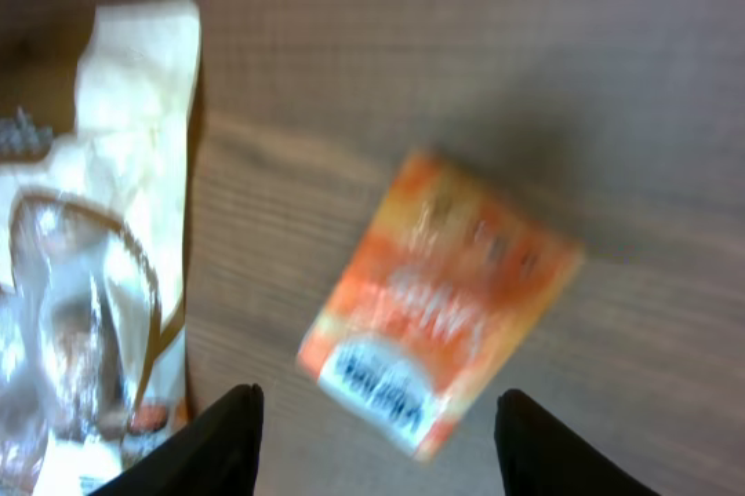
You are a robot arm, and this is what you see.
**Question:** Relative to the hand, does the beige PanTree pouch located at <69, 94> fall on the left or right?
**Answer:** left

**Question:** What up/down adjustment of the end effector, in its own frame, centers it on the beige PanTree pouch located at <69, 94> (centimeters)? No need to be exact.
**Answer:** 5 up

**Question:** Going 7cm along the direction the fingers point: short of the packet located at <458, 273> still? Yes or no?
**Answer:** No.

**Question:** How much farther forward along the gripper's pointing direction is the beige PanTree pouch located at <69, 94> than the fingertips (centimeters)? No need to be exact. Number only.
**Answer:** 9

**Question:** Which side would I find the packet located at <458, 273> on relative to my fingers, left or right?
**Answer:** right

